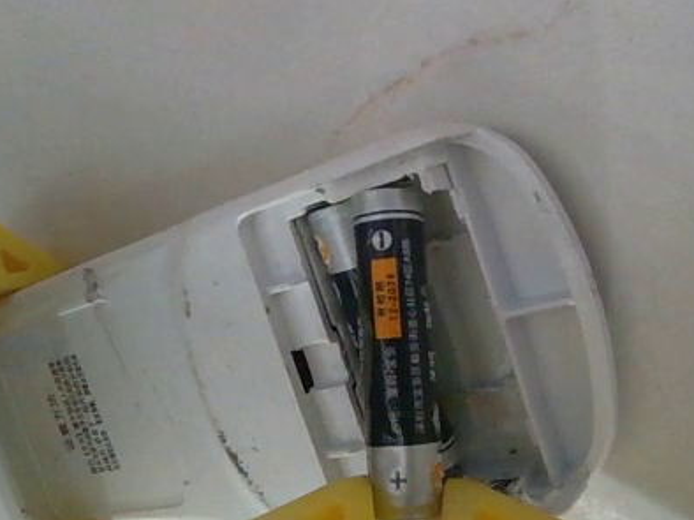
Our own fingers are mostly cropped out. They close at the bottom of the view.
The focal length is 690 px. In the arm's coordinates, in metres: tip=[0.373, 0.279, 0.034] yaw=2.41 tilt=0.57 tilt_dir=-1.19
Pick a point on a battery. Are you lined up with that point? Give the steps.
Battery: at (390, 226)
Going straight down, the gripper lands at: (413, 513)
Offset right in the image: about -0.008 m
Offset up in the image: about 0.039 m
Image right, in the arm's axes = (cos(yaw), sin(yaw)) = (cos(2.41), sin(2.41)) = (-0.744, 0.668)
Image up, in the arm's axes = (-sin(yaw), cos(yaw)) = (-0.668, -0.744)
Move = offset right * image right + offset up * image up = -0.008 * (-0.744, 0.668) + 0.039 * (-0.668, -0.744) = (-0.020, -0.034) m
Target = tip + move = (0.373, 0.279) + (-0.020, -0.034) = (0.353, 0.245) m
Length of the move = sqrt((-0.020)^2 + (-0.034)^2) = 0.039 m
Lined up (within 0.02 m)? 0.039 >= 0.02, so no
